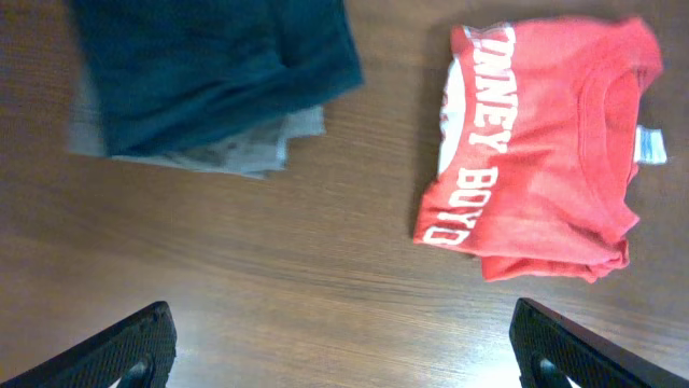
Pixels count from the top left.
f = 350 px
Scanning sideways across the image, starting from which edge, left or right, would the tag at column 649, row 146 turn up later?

left

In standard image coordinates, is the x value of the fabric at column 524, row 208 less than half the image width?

no

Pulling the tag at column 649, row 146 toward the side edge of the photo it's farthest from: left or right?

left

